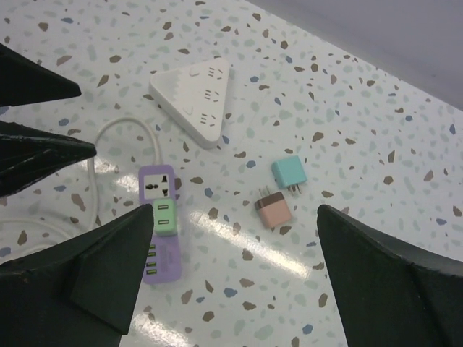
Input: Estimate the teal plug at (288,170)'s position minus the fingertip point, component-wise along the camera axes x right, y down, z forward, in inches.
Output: (3.1, -1.2, 11.1)
